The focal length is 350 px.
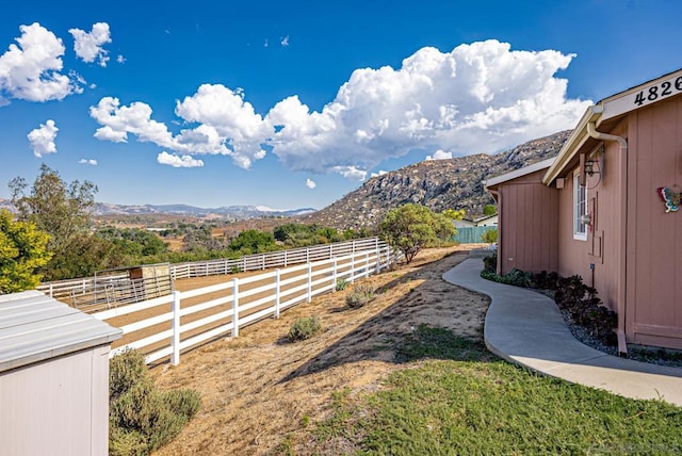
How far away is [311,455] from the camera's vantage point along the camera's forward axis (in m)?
2.48

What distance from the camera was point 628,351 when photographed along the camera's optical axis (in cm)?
399

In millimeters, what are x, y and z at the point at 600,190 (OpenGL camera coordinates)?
(3944, 575, -5262)

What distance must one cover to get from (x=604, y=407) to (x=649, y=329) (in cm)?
190

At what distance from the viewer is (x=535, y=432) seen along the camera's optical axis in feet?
8.34

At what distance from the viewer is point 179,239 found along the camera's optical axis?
48406mm

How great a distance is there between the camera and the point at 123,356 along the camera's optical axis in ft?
13.8

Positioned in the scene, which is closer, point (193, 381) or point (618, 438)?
point (618, 438)

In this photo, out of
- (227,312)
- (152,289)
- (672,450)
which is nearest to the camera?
(672,450)

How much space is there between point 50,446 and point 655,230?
5.72 metres

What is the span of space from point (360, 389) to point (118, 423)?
2.31 metres

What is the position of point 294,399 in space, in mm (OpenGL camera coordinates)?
(-466, -1720, -3482)

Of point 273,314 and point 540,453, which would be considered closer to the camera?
point 540,453

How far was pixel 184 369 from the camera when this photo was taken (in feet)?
18.2

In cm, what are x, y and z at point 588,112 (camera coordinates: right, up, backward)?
(311, 145, -435)

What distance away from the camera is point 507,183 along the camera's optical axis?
9.27 m

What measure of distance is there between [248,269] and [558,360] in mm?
20960

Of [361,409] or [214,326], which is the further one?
[214,326]

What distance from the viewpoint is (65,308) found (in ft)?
8.45

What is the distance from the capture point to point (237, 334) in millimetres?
7090

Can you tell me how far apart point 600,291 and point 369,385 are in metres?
4.21

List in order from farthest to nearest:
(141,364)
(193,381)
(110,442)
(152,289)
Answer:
(152,289) > (193,381) > (141,364) > (110,442)

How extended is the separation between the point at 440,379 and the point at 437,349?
82 centimetres
